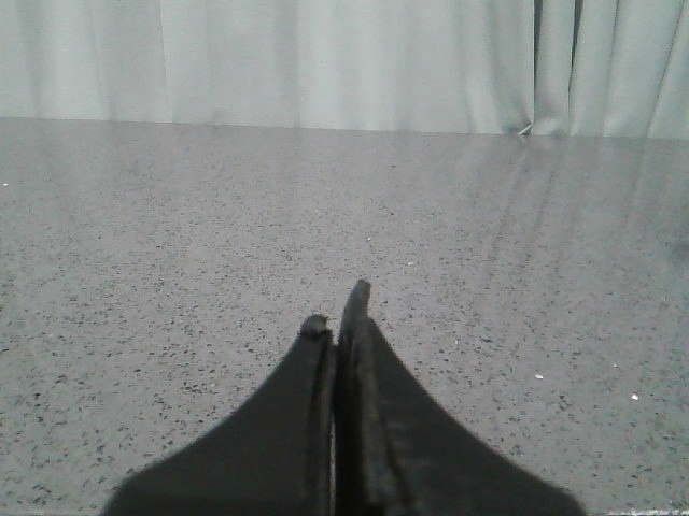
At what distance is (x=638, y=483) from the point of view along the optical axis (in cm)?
20.8

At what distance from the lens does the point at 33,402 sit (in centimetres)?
23.6

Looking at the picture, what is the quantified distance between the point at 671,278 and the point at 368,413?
0.368 m

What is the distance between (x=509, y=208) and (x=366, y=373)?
43.4 centimetres

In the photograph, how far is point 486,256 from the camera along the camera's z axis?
15.52 inches

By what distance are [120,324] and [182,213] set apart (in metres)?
0.172

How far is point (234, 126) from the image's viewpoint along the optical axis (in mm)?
764

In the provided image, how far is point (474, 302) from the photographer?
1.085ft

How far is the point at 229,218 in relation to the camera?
1.454ft

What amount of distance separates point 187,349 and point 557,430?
18.1 centimetres

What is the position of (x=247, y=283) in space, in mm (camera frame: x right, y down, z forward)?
(-64, 32, 342)

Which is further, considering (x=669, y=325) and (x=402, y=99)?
(x=402, y=99)

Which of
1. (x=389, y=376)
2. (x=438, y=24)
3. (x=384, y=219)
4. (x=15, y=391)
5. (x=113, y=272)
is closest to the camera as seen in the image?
(x=389, y=376)

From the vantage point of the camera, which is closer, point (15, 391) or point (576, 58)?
point (15, 391)

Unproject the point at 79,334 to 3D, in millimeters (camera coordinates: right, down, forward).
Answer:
(-142, 54, 284)

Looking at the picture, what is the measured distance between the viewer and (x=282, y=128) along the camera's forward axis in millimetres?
763

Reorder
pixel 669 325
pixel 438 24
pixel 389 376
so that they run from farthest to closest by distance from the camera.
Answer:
pixel 438 24, pixel 669 325, pixel 389 376

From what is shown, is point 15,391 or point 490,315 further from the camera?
point 490,315

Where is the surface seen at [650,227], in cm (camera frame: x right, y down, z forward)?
(26.5, -0.6, 46.2)

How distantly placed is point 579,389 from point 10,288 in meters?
0.328

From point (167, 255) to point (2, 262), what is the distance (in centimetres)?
10.4

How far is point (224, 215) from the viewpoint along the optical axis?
45.0 cm

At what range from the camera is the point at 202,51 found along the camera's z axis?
2.357 feet
